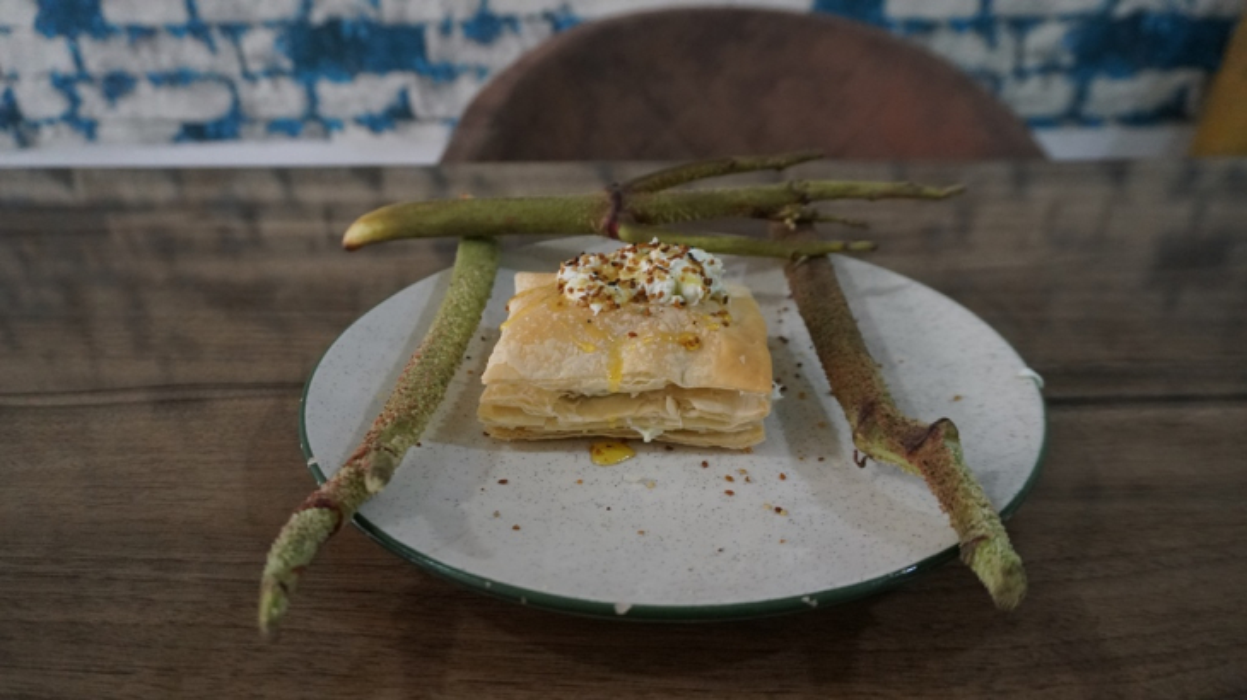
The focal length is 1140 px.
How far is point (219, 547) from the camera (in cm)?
34.8
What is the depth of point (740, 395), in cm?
37.5
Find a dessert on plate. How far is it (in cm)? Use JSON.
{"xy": [632, 352], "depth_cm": 37.3}
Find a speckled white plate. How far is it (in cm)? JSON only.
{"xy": [672, 495], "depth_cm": 35.0}
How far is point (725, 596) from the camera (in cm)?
30.3
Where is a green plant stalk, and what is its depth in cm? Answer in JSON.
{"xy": [598, 210], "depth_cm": 47.2}
